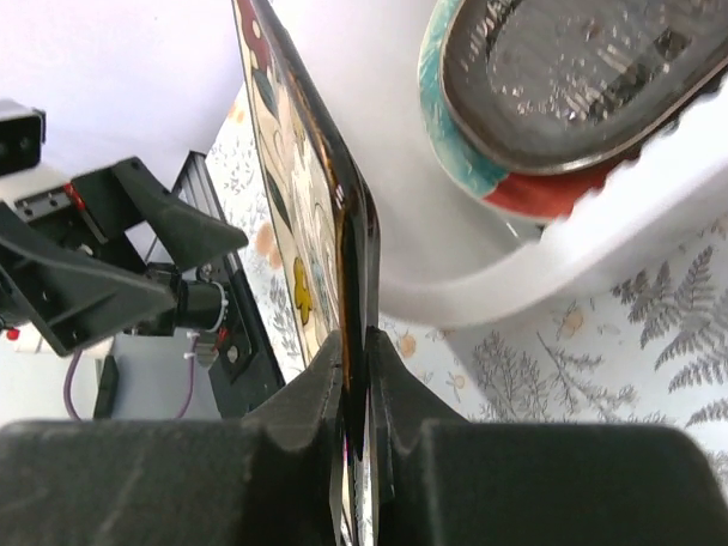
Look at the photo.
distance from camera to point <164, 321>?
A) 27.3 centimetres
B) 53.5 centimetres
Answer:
B
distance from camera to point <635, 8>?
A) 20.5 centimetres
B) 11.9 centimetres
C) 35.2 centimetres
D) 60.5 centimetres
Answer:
A
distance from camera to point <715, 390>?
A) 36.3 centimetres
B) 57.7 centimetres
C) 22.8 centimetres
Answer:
C
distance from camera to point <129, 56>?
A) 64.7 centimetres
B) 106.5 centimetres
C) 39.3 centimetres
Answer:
A
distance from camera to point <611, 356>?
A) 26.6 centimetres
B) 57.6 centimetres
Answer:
A
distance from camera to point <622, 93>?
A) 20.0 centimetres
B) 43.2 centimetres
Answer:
A
